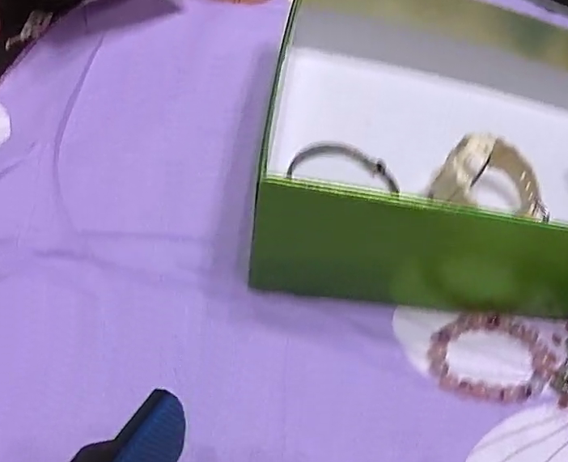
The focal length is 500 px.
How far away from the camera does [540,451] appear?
0.609ft

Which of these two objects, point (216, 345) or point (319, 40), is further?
point (319, 40)

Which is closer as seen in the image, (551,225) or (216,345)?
(551,225)

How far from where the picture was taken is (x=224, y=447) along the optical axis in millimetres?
179

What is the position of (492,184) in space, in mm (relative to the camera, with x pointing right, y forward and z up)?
(126, 284, 29)

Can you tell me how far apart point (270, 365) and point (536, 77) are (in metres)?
0.29

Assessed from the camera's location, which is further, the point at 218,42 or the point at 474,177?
the point at 218,42

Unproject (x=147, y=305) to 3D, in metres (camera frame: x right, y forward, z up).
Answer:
(-0.061, 0.212, -0.032)

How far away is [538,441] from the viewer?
0.619 feet

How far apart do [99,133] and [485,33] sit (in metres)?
0.26

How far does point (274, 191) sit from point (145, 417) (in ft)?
0.30

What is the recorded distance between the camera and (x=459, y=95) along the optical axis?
338 millimetres

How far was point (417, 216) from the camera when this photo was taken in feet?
0.56

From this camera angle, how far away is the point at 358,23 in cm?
32.0

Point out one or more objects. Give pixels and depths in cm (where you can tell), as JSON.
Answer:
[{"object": "pink bead bracelet", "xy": [485, 358]}, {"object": "cream watch", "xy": [485, 175]}, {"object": "silver bangle", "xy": [343, 158]}, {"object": "green box", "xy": [465, 260], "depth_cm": 19.1}]

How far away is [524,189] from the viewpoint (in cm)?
26.4

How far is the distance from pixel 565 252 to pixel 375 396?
101 mm

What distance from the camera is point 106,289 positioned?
0.21 meters
